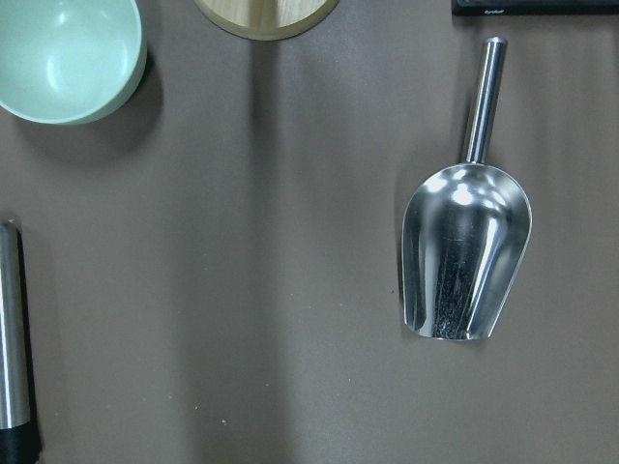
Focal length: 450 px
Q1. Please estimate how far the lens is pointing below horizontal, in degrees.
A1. 87°

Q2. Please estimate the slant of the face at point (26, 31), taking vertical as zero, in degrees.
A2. 37°

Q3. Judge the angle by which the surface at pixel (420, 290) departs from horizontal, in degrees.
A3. 18°

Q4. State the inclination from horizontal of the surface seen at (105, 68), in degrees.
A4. 1°

